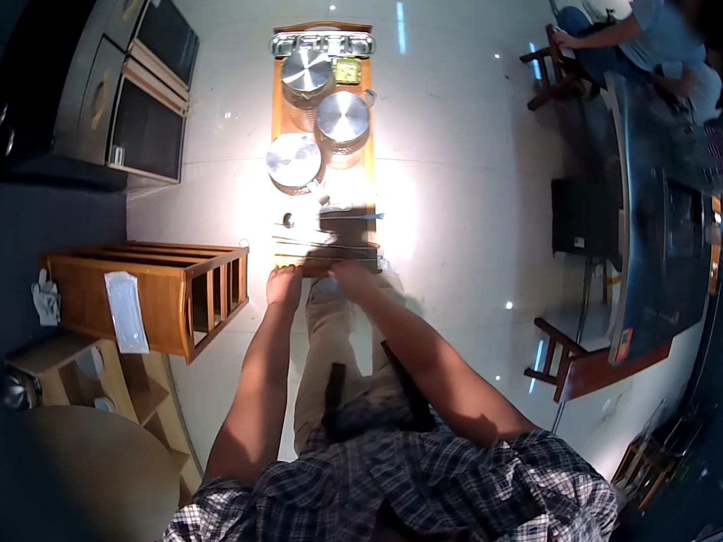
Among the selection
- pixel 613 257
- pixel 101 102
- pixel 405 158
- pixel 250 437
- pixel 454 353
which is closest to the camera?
pixel 250 437

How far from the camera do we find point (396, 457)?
10.27 inches

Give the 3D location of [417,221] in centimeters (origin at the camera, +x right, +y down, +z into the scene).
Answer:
(25.5, -22.4, 139.3)

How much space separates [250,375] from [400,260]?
107.5 centimetres

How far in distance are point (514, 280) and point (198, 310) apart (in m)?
1.44

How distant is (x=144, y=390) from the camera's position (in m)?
1.29

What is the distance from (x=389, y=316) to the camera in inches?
19.08

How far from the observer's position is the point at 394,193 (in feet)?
4.40

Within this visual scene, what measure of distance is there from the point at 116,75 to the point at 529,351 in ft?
7.73

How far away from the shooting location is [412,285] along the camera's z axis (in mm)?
1446

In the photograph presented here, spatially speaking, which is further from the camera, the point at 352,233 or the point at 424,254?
the point at 424,254

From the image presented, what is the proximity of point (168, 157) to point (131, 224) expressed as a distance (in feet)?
1.36

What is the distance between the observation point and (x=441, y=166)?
134.7cm

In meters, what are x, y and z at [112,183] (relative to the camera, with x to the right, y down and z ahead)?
(-1.154, -0.393, 1.043)

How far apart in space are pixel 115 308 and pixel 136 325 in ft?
0.30

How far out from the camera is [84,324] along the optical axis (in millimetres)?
671

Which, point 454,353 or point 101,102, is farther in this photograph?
point 101,102

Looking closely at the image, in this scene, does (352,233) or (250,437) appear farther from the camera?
(352,233)

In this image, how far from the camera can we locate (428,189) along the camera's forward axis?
4.431 feet

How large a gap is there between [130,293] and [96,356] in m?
0.56

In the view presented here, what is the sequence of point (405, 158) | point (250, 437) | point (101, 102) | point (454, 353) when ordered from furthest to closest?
point (405, 158), point (101, 102), point (454, 353), point (250, 437)

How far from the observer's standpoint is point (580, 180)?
1.39 metres

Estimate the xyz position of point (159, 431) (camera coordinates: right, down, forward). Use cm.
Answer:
(-114.5, 93.3, 131.1)
